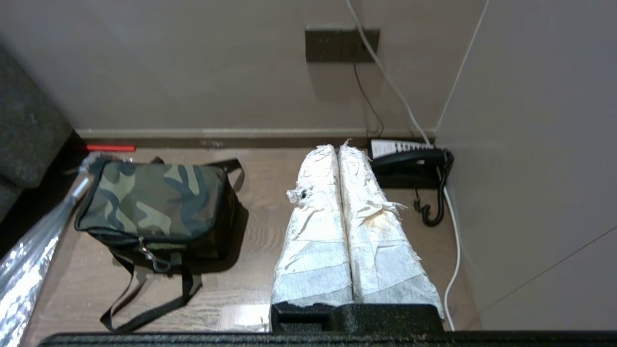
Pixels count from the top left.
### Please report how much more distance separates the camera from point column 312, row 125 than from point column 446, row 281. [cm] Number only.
20.4

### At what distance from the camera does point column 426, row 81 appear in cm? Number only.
82.6

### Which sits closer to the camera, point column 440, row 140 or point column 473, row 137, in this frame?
point column 473, row 137

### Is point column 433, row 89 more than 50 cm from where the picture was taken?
Yes

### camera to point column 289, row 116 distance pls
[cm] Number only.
93.4

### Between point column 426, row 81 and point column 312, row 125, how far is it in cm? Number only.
34.6

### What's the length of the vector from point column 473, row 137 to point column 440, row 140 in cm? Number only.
19.8

